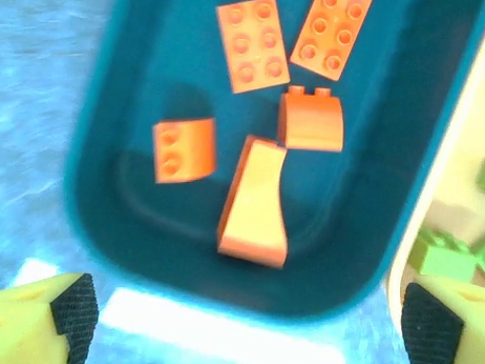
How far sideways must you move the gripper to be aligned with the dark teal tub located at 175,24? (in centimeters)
Left 4.3 centimeters
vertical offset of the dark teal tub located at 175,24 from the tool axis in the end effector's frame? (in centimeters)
Up 2.8 centimeters
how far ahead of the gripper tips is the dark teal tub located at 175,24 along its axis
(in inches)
Roughly 6.9 inches
